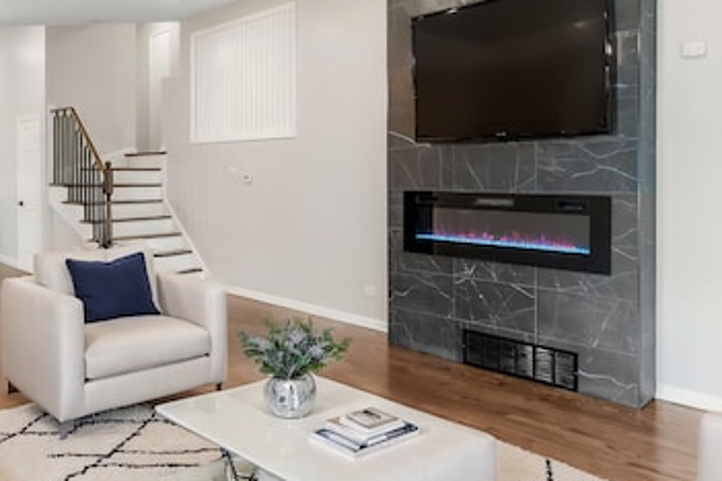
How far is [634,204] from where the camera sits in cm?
388

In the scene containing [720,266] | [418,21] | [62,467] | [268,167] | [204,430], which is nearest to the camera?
[204,430]

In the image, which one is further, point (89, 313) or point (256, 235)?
point (256, 235)

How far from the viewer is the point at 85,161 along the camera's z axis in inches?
335

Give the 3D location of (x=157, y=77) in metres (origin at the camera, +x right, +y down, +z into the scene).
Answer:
(-2.90, -2.33, 9.87)

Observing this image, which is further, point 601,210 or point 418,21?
point 418,21

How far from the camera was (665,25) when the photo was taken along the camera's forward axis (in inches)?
153

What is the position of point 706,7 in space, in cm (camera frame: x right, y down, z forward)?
(181, -123, 371)

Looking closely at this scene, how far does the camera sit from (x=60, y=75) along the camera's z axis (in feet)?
31.6

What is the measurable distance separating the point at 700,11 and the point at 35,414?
4096mm

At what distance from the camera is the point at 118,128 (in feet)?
32.7

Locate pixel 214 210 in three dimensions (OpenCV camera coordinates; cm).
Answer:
(-155, -32, 747)

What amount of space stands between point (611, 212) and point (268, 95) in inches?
146

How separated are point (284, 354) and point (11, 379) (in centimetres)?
213

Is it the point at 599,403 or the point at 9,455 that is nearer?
the point at 9,455

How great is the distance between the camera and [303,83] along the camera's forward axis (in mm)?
6220

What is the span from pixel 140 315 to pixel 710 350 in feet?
10.2

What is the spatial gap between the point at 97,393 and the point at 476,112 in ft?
9.11

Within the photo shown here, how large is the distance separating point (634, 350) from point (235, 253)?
14.1 ft

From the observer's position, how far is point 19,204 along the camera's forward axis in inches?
394

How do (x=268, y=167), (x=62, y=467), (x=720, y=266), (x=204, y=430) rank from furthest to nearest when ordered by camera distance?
(x=268, y=167) → (x=720, y=266) → (x=62, y=467) → (x=204, y=430)

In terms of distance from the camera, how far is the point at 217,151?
291 inches

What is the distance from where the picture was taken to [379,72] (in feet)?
18.1
